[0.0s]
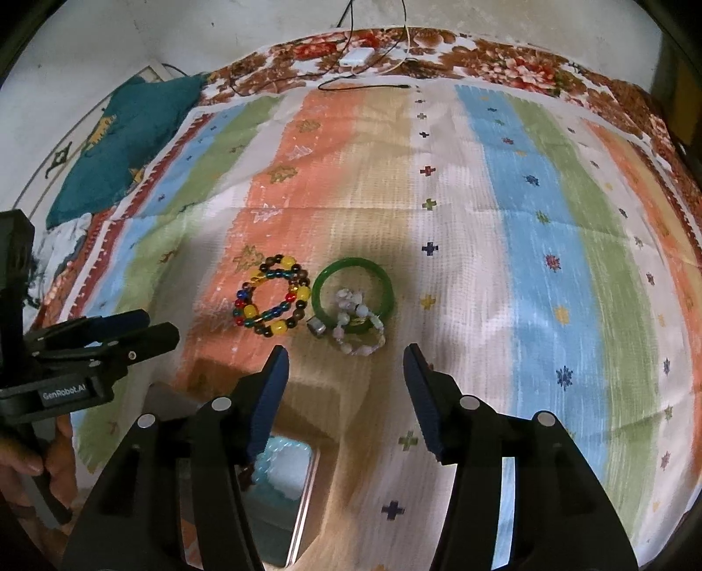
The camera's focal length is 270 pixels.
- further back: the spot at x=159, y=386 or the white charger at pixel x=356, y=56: the white charger at pixel x=356, y=56
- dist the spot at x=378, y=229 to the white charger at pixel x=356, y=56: 25.7 inches
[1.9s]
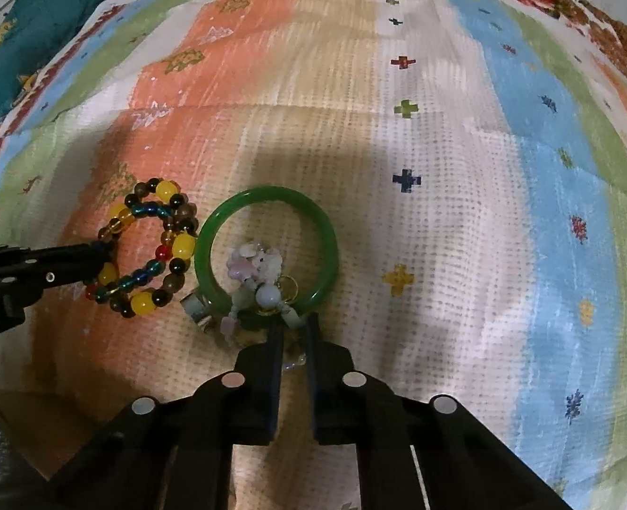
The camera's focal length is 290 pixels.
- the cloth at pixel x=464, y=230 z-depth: 5.5 inches
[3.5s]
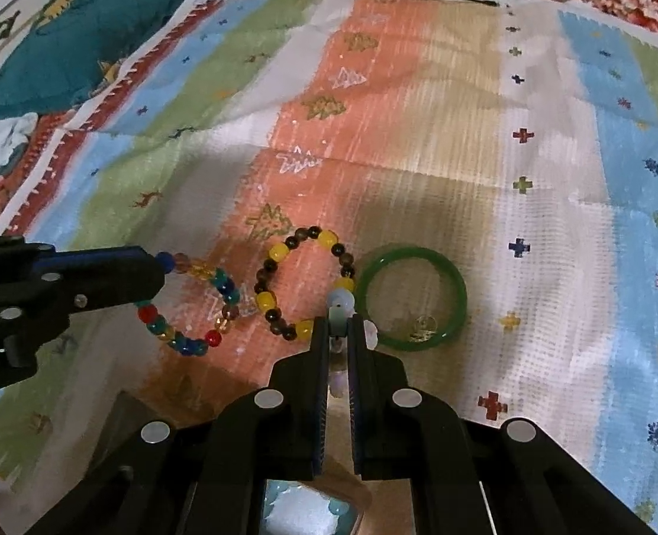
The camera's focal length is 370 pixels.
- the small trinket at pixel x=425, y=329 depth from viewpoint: 9.0 inches
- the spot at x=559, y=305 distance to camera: 8.3 inches
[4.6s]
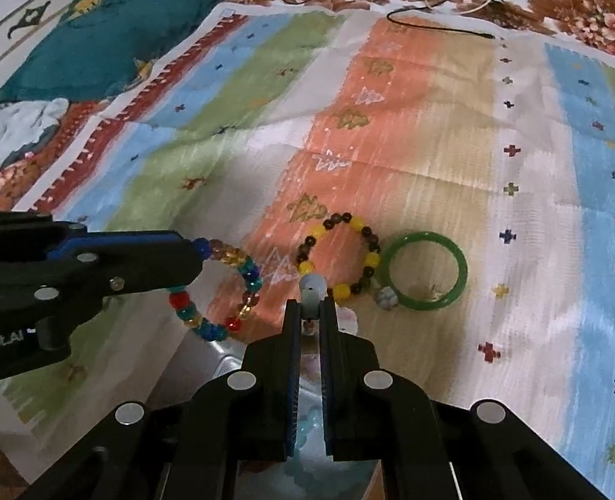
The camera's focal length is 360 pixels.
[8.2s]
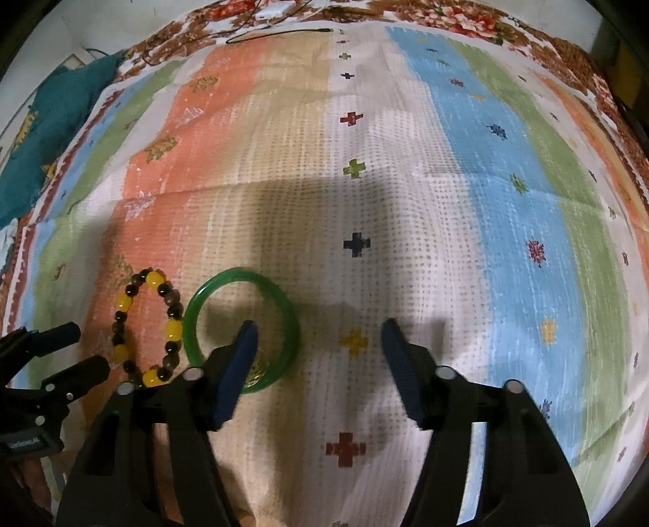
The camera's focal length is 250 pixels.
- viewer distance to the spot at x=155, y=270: 6.1 inches
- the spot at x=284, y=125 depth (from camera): 7.5 inches
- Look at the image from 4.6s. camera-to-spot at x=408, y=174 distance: 13.9 inches
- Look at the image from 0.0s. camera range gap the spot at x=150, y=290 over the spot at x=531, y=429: 8.9 inches
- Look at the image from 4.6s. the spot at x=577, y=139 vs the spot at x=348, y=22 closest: the spot at x=577, y=139
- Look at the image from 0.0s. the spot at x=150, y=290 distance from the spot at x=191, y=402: 8.6 inches
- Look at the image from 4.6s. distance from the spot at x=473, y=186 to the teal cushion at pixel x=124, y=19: 29.4 inches
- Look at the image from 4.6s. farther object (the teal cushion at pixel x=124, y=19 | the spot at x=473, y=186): the teal cushion at pixel x=124, y=19
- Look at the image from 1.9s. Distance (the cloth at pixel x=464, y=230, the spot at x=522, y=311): 2.2 inches
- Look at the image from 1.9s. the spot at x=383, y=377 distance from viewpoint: 4.7 inches
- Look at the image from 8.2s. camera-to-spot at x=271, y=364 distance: 5.1 inches
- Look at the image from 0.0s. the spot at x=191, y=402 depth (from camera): 5.9 inches
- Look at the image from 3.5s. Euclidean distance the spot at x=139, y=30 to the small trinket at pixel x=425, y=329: 28.2 inches
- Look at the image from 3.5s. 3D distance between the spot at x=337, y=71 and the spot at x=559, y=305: 13.0 inches
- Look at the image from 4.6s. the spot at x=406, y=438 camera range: 2.5 inches
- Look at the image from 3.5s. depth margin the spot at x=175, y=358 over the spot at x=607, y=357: 2.2 inches
